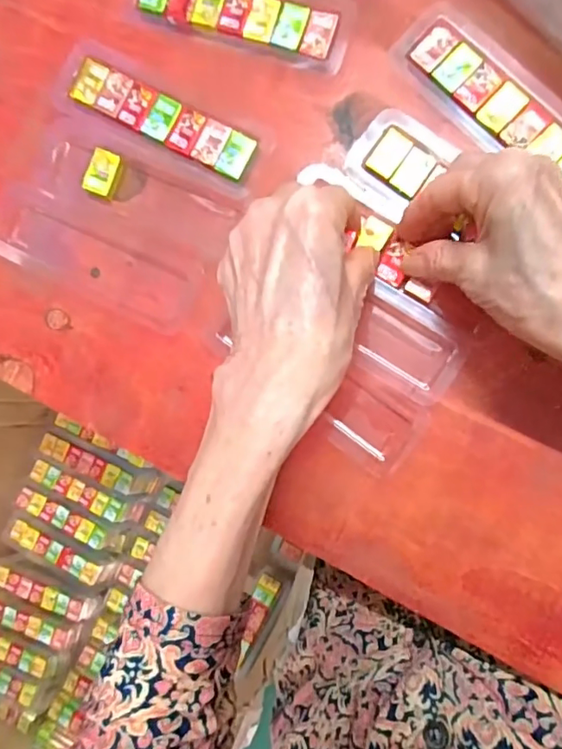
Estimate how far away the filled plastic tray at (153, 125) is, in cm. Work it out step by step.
Edges: (73, 71), (251, 165)
Physical size ≈ 12.0 cm
Size in pixels = √((251 - 73)² + (165 - 71)²) = 201 px
Focal length ≈ 520 px
Depth = focal length · physical size / size in pixels = 520 · 12.0 / 201 = 31.0 cm
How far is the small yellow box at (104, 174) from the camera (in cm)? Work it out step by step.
Edges: (110, 151), (93, 197)
Physical size ≈ 3.0 cm
Size in pixels = √((110 - 93)² + (197 - 151)²) = 49 px
Depth = focal length · physical size / size in pixels = 520 · 3.0 / 49 = 31.8 cm
